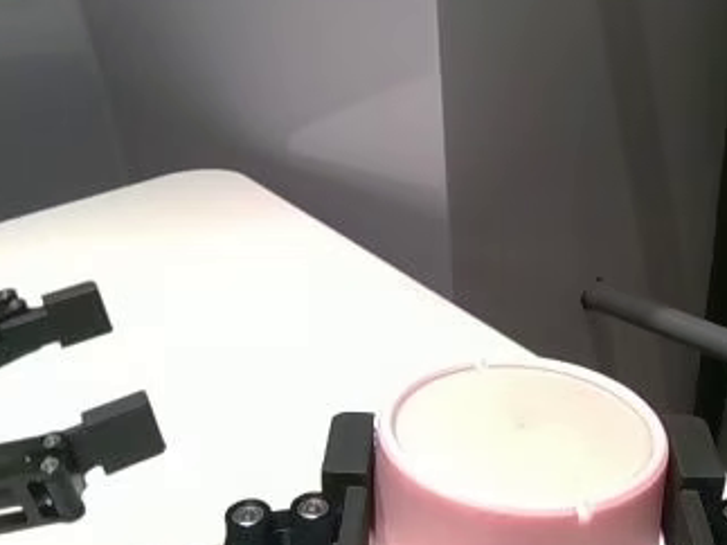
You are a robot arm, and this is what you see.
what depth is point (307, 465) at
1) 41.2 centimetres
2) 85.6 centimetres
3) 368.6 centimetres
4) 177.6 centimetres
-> 1)
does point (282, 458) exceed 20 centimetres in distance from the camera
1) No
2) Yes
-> 2)
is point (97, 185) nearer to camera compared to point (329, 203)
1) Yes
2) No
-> 2)
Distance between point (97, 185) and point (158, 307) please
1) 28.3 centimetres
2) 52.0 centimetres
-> 2)
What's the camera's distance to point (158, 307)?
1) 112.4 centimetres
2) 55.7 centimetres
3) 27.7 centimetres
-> 2)
